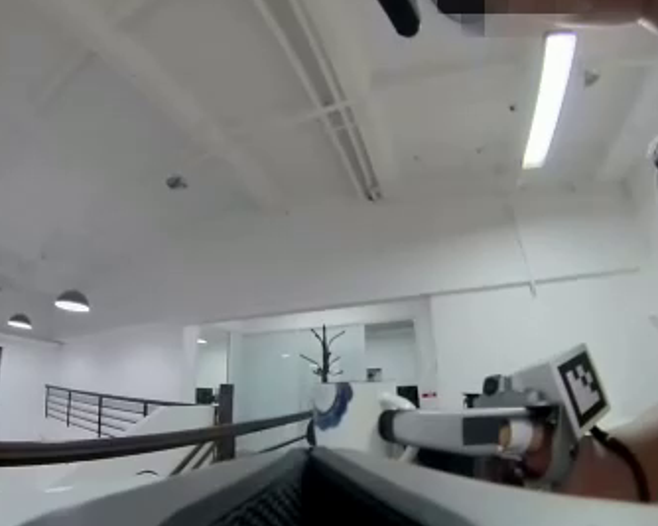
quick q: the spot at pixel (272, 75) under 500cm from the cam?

yes

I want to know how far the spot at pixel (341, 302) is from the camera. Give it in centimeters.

I'd say 341.0cm.

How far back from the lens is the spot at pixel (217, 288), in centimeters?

Maybe 396.5cm.

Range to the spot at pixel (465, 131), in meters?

Somewhere near 2.829m.

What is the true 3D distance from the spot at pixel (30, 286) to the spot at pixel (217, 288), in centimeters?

That's roughly 497.8cm.

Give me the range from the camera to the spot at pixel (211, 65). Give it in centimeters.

Approximately 217.9cm.

